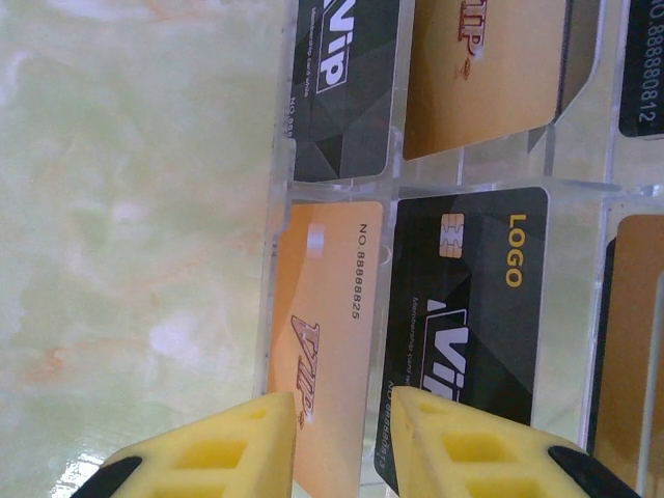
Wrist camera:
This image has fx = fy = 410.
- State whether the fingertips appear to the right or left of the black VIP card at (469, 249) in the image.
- Left.
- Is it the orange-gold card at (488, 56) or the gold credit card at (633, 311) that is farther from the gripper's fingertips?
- The orange-gold card.
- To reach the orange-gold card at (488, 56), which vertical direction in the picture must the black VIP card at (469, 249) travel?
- Up.
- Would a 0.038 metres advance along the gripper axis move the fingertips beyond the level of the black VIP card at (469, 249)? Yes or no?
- Yes.
